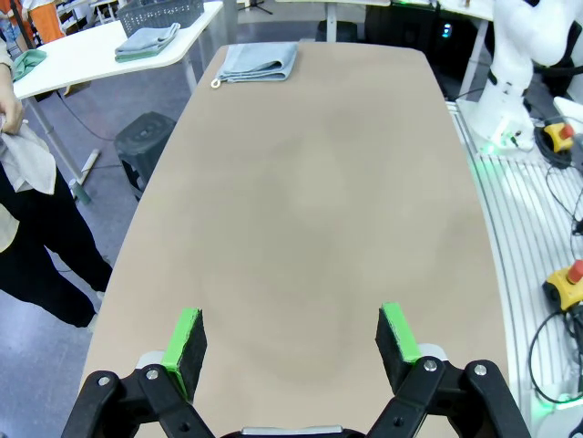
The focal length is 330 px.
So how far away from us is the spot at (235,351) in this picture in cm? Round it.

40 cm.

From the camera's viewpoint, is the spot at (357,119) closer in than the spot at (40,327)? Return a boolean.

True

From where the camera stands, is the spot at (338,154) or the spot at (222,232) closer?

The spot at (222,232).

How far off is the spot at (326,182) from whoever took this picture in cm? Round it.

55 cm.

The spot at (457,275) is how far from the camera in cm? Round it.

44 cm.

